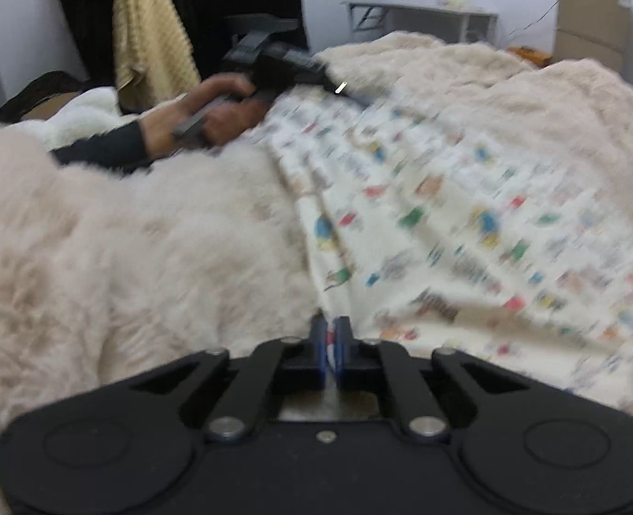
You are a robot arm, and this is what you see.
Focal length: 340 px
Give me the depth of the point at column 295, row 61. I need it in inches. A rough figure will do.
About 13 in.
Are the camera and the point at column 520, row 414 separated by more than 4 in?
No.
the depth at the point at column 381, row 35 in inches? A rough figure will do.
About 89 in.
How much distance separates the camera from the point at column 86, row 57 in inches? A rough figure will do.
About 49 in.
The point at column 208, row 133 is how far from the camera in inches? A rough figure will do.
About 14 in.
